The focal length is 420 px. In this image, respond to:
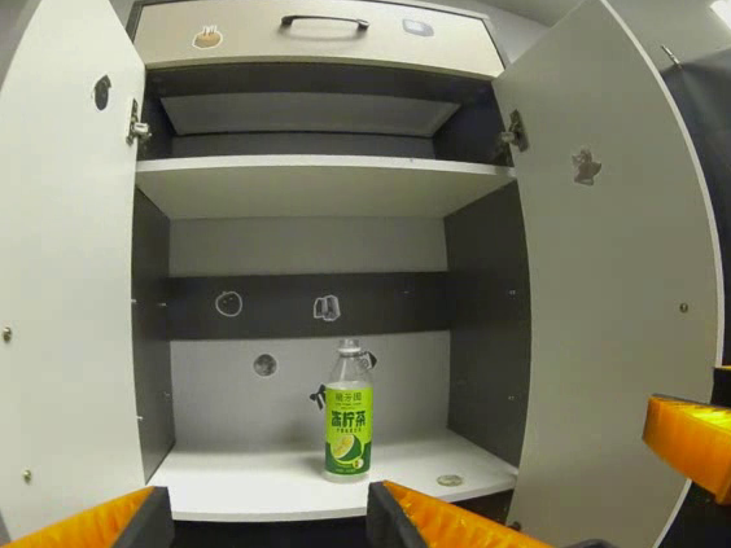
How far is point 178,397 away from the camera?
0.633m

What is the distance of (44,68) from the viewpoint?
0.592 ft

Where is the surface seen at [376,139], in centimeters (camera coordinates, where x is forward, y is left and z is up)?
(77.5, -3.1, 29.7)

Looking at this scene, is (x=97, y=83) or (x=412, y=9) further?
(x=412, y=9)

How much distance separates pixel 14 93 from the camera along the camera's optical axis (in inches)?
5.97

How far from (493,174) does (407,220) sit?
0.259 metres

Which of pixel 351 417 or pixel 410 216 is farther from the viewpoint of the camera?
pixel 410 216

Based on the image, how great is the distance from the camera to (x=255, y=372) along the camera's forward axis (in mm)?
676

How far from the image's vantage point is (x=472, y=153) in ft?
2.126

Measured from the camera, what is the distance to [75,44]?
0.715 ft

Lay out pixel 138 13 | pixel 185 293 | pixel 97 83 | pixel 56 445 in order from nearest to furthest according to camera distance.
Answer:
pixel 56 445, pixel 97 83, pixel 138 13, pixel 185 293

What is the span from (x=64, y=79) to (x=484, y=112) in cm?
56.7

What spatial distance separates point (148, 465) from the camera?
0.427m

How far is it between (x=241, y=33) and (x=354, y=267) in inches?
18.88

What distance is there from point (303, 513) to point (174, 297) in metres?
0.454

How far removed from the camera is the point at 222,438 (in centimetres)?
64.5

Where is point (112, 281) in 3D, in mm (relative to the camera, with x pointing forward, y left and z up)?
(338, 237, -6)

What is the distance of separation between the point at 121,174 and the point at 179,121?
1.013 feet

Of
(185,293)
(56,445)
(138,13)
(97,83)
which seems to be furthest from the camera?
(185,293)

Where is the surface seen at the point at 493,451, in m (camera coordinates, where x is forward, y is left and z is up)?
(0.586, -0.218, -0.309)

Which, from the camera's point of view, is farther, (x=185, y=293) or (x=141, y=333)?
(x=185, y=293)

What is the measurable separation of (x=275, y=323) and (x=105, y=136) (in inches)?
18.21

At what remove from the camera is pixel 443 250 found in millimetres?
797
